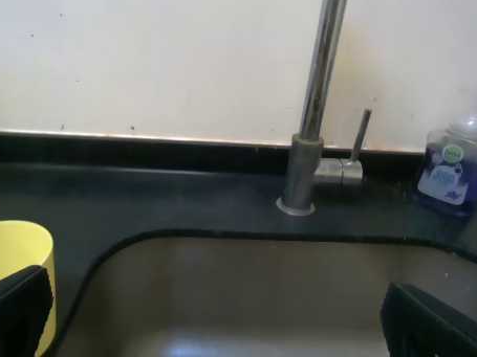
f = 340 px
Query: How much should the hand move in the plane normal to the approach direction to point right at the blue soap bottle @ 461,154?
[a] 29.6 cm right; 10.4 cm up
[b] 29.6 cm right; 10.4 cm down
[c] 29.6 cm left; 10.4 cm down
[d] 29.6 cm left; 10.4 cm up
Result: [b] 29.6 cm right; 10.4 cm down
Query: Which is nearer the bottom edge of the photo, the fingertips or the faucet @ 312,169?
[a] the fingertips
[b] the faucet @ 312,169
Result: [a] the fingertips
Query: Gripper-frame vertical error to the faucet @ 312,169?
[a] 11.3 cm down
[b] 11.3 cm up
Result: [a] 11.3 cm down
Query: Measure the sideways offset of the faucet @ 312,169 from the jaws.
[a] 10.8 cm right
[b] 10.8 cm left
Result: [a] 10.8 cm right
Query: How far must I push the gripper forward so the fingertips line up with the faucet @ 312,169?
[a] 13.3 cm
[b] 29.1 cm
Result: [b] 29.1 cm
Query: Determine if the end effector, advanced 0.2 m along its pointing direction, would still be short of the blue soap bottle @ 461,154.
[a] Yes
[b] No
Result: [a] Yes
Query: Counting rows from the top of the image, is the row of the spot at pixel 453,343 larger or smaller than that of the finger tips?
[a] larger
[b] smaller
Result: [a] larger
